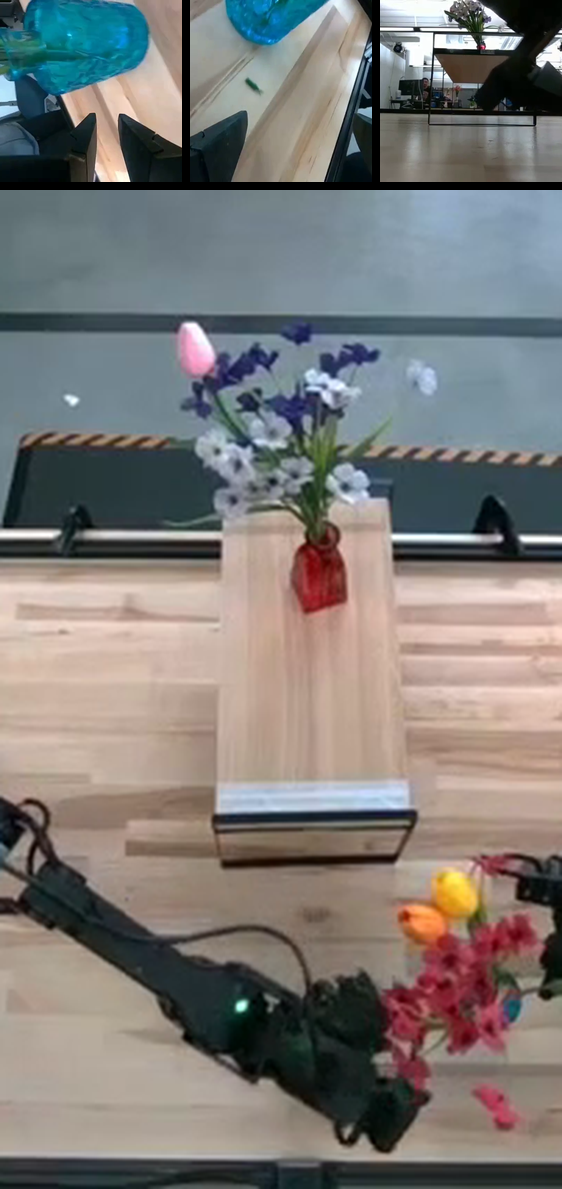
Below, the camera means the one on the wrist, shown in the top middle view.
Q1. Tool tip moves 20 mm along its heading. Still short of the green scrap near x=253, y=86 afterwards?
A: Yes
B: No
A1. A

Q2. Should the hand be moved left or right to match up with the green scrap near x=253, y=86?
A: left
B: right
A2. A

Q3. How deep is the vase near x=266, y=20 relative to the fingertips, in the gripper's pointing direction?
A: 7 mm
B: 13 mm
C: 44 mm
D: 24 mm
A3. C

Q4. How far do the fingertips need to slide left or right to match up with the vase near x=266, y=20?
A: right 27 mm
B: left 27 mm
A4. B

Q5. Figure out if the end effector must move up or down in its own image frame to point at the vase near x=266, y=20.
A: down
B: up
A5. B

